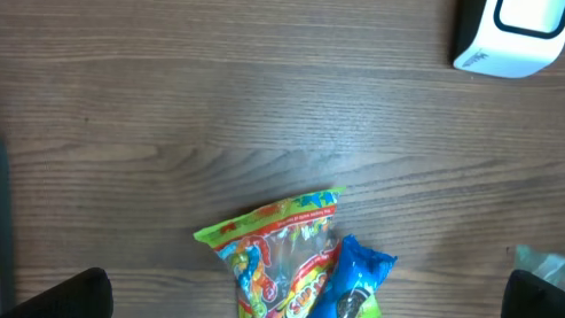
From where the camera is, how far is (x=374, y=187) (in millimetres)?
393

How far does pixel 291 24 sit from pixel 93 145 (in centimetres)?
23.6

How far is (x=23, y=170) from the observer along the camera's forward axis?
375mm

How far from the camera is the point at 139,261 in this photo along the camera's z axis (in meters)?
0.378

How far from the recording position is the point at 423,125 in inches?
15.65

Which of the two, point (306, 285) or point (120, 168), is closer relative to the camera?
point (306, 285)

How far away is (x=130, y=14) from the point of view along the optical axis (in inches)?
15.17

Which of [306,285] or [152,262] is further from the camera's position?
[152,262]

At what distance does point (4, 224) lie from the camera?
36.7 centimetres

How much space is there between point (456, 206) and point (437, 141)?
0.241 feet

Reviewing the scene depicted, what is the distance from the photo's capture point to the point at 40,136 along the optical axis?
0.377m

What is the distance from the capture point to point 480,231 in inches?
15.65

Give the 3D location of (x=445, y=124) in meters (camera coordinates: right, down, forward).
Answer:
(0.179, -0.038, 0.399)

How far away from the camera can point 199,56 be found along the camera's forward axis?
387mm

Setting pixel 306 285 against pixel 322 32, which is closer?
pixel 306 285

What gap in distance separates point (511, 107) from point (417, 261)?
0.202 metres

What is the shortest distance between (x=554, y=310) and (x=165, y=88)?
374 millimetres

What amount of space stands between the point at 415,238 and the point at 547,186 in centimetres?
16.6

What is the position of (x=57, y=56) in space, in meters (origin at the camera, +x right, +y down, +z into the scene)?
(-0.223, -0.102, 0.380)

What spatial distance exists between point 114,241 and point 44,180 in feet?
0.296

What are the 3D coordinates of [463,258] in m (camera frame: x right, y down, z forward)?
(0.198, 0.109, 0.396)
